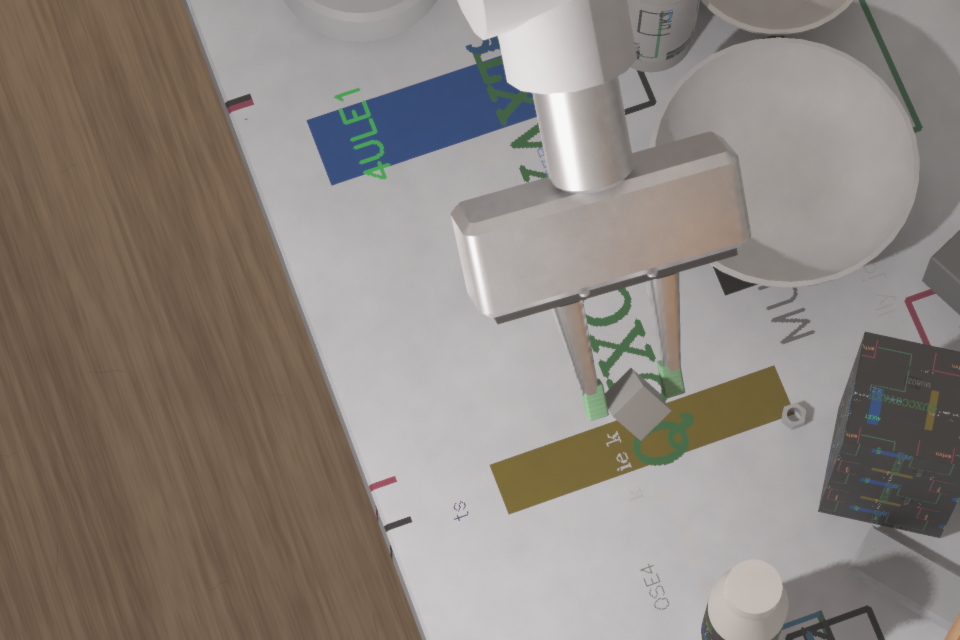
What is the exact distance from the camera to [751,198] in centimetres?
195.6

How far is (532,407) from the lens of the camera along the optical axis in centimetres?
191.3

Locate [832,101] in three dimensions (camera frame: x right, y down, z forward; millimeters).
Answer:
(209, -129, 1967)

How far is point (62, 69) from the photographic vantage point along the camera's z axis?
2.684m

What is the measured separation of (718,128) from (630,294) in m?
0.116

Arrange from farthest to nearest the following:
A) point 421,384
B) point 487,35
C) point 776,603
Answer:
point 421,384, point 776,603, point 487,35

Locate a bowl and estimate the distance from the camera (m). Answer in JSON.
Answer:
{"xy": [802, 155], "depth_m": 1.966}

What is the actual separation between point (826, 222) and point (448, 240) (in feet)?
0.729

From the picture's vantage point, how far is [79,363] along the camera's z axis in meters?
2.596

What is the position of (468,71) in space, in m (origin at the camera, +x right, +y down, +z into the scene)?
(-0.007, -0.149, 1.987)

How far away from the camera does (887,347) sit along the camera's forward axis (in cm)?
179.2

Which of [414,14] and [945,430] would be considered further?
[414,14]

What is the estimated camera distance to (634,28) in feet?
6.361

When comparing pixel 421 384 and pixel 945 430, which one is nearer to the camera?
pixel 945 430

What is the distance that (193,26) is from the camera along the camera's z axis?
201.6cm

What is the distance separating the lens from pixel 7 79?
2680mm

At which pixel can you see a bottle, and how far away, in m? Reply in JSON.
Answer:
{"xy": [746, 604], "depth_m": 1.762}

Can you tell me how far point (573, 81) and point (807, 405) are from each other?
0.467 metres
